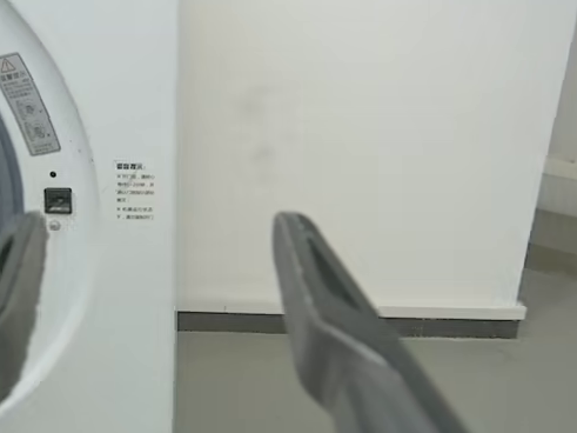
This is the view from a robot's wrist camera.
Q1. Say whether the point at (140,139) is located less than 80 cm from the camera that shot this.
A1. yes

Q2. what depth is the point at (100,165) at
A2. 42.0 cm

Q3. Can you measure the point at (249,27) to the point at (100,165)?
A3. 62.1 cm

